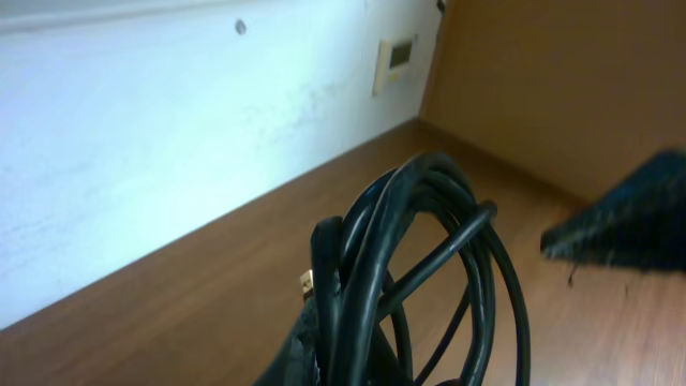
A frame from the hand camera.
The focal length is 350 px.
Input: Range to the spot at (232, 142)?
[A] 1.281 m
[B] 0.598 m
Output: B
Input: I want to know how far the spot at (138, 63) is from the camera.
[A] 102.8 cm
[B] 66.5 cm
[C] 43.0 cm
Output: C
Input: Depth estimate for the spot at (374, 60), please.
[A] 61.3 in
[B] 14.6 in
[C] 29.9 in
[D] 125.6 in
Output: C
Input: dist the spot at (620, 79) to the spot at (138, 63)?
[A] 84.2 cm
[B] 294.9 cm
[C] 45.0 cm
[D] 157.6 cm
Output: A
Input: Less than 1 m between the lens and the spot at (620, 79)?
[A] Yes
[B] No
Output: A
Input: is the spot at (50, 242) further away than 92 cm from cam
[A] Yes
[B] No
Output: B
